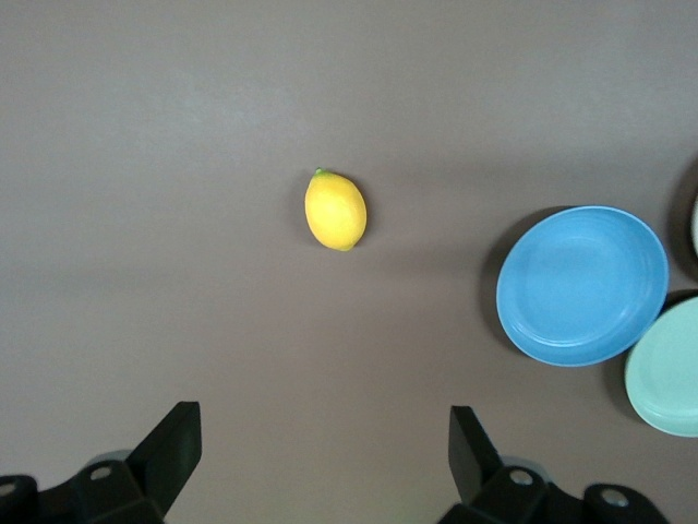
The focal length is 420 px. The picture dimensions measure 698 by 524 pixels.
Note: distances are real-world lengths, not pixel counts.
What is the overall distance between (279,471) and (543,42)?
2.063 ft

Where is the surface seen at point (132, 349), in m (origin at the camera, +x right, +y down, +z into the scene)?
(-0.287, 0.109, 0.549)

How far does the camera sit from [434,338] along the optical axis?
53.8 centimetres

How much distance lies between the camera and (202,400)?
1.864 ft

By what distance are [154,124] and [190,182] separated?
73mm

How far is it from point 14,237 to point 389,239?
456 millimetres

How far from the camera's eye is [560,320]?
522 mm

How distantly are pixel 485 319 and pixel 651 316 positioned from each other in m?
0.193

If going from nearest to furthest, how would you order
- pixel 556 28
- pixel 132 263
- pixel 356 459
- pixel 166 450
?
pixel 166 450, pixel 556 28, pixel 132 263, pixel 356 459

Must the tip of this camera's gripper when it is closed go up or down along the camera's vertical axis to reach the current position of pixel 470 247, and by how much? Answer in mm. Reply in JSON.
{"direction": "up", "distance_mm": 85}

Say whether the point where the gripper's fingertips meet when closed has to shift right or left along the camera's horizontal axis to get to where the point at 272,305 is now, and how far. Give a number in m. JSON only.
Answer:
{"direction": "left", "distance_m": 0.090}

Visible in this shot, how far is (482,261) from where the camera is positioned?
1.670 ft

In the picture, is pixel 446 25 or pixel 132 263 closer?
pixel 446 25

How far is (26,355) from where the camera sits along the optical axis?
554 millimetres

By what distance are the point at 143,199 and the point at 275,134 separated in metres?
0.175

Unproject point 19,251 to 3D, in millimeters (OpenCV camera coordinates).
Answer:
(-410, -19, 515)

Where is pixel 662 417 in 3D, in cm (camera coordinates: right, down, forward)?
(41.1, 20.0, 55.5)

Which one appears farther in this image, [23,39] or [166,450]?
[23,39]

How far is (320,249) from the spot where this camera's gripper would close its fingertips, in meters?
0.355

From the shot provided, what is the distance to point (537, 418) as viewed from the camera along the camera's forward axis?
568 mm

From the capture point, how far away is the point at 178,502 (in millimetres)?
618

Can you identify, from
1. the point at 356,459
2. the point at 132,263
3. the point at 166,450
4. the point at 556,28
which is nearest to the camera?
the point at 166,450

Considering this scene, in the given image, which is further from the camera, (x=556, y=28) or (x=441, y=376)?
(x=441, y=376)

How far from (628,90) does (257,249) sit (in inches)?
17.74

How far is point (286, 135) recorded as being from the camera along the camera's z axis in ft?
1.551

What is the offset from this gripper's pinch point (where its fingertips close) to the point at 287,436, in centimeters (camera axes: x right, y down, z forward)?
(-7.9, 17.1, 41.7)

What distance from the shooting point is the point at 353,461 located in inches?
23.25
